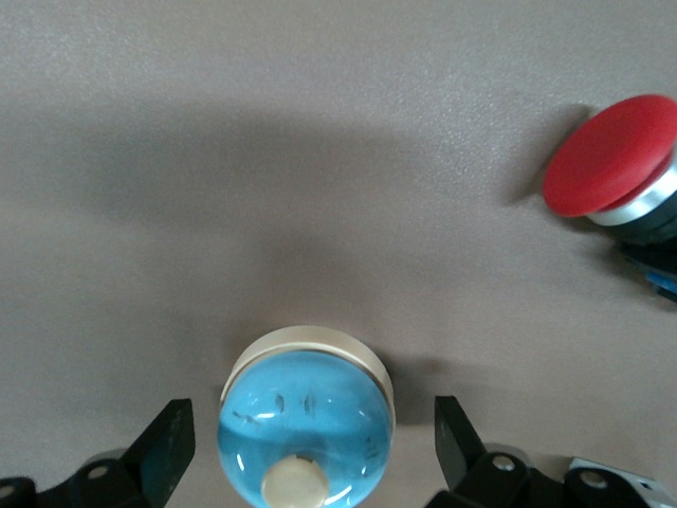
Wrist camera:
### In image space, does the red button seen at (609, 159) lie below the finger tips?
no

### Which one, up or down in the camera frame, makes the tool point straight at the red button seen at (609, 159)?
up

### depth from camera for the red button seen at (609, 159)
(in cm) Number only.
10.7

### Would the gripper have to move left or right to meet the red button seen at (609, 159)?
right

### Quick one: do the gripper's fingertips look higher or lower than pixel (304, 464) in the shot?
higher

